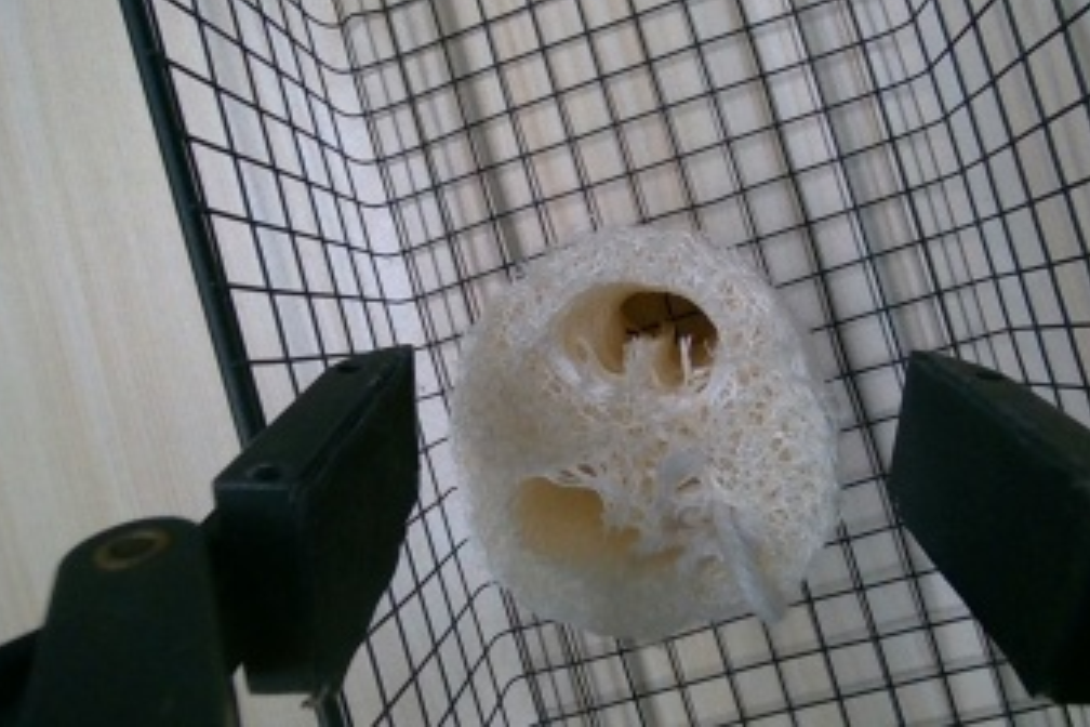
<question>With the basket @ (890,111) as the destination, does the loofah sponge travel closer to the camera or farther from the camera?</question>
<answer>Farther.</answer>
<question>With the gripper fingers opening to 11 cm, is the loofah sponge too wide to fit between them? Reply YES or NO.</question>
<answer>NO.</answer>
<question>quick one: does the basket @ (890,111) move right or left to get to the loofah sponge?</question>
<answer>Left.</answer>
